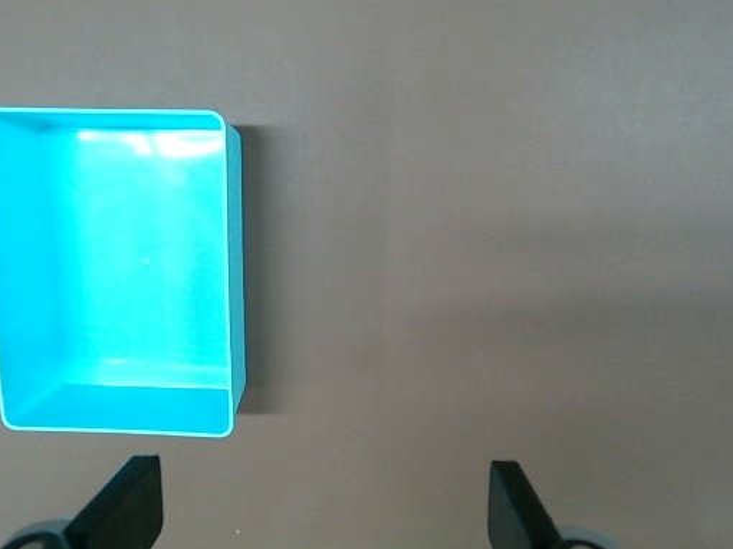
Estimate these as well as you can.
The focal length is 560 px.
Input: What's the camera's distance to pixel (269, 526), in m? No need to be exact.
Output: Around 0.69 m
Input: What's the camera's distance to pixel (388, 381), in m? No need to be exact.
Output: Around 0.66 m
Input: What's the camera's distance to pixel (305, 117), in m? No need to be exact.
Output: Around 0.60 m
Input: What's the camera's distance to pixel (549, 145), in m? No need to be exact.
Output: Around 0.61 m
Input: What's the camera's distance to pixel (459, 153), in m? No need to be exact.
Output: Around 0.61 m
Input: What's the camera's distance to pixel (222, 61), in m? No need to be exact.
Output: Around 0.59 m
Input: i need the depth for pixel (12, 358)
Give it in m. No need to be exact.
Output: Around 0.56 m
